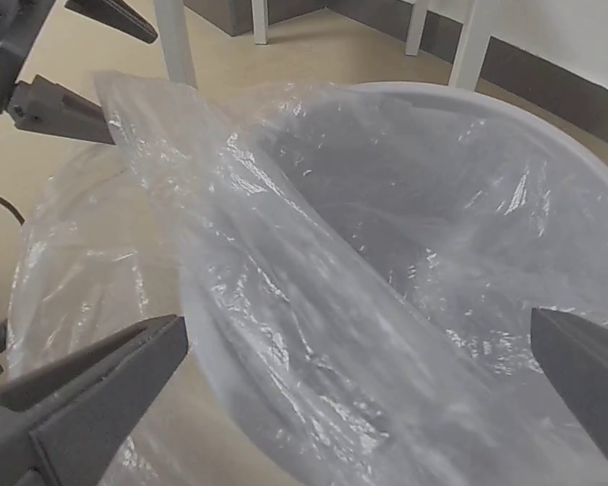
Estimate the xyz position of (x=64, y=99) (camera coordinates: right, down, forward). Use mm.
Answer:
(-126, -66, 168)

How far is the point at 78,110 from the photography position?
6.89 inches

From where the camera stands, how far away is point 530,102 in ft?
1.946

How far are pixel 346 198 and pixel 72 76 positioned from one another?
701 mm

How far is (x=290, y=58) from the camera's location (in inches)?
27.24

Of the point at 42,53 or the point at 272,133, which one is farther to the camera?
the point at 42,53

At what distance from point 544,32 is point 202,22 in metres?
0.764

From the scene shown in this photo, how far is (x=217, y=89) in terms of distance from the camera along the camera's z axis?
0.632 metres

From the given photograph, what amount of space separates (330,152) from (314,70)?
517mm

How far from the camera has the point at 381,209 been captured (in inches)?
9.97

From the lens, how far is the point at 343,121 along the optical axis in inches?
8.66

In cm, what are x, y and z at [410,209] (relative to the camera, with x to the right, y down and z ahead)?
(7.3, -2.2, 25.3)

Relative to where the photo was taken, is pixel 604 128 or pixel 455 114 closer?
pixel 455 114

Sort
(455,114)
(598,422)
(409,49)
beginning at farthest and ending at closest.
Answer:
(409,49)
(455,114)
(598,422)

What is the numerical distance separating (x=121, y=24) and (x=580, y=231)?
0.339 metres

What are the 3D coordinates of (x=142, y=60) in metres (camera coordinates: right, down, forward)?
(-0.343, -0.352, 0.680)

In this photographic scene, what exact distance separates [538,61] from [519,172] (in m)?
0.503

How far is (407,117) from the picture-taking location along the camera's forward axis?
8.94 inches

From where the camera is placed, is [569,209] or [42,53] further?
[42,53]

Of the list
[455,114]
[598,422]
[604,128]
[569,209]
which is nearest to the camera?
[598,422]

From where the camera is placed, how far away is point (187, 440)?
31.8 centimetres

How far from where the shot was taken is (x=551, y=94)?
551 millimetres

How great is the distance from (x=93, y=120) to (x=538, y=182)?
0.262 m
